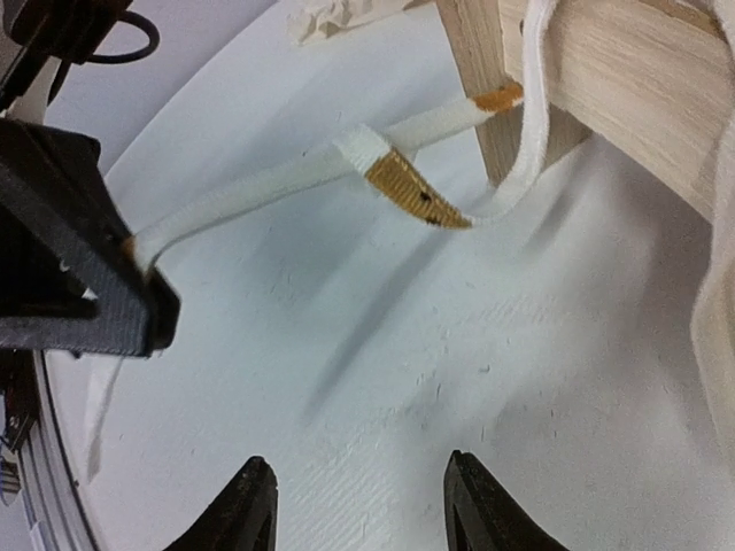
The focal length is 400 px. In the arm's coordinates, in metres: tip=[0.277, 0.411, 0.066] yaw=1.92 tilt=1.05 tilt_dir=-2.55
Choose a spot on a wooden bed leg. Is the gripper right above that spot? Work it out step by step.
Wooden bed leg: pixel (471, 22)
Spot straight below the gripper: (431, 478)
Offset right in the picture ≈ 0.059 m
Offset up in the picture ≈ 0.127 m
Picture right, in the arm's axes = (cos(yaw), sin(yaw)) = (cos(1.92), sin(1.92)) = (-0.342, 0.940)
Picture up, in the arm's axes = (-sin(yaw), cos(yaw)) = (-0.940, -0.342)
Move = offset right × picture right + offset up × picture up = 0.059 × (-0.342, 0.940) + 0.127 × (-0.940, -0.342) = (-0.140, 0.012) m
New position = tip + move = (0.277, 0.411) + (-0.140, 0.012) = (0.137, 0.423) m
Distance to move = √((-0.140)² + 0.012²) = 0.141 m
Lined up (within 0.02 m)? 0.141 ≥ 0.02, so no
